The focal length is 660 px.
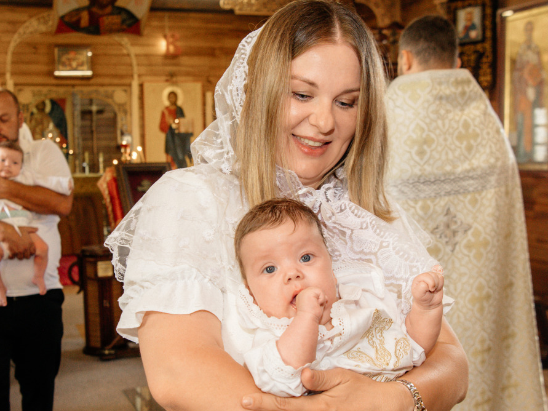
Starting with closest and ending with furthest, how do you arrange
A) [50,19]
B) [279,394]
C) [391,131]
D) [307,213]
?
[279,394] < [307,213] < [391,131] < [50,19]

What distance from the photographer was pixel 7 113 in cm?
290

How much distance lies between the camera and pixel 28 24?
982 centimetres

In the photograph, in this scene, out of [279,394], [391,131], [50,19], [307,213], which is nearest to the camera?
[279,394]

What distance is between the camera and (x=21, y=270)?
2824 mm

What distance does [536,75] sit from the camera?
22.0 feet

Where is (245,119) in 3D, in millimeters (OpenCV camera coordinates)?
(-54, -160, 1252)

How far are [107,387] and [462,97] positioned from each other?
3.48 m

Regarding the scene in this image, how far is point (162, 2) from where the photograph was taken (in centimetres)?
1029

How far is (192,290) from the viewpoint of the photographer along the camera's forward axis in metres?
1.09

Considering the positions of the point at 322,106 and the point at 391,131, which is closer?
the point at 322,106

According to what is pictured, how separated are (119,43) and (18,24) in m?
1.54

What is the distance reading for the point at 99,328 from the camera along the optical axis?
5552 millimetres

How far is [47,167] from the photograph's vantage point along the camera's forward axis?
3073 mm

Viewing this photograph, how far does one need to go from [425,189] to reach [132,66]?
9.02 m

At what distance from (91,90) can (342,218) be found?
9.84 m

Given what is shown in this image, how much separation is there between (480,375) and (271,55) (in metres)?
1.66

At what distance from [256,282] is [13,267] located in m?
1.96

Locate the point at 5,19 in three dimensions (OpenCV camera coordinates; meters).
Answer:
(-4.02, -2.78, 9.88)

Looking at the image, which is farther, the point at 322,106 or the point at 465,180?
the point at 465,180

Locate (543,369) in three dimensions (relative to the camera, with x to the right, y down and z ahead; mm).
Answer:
(2153, 1318, 5399)

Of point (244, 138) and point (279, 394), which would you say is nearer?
point (279, 394)

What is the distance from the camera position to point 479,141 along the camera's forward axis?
2.48 meters
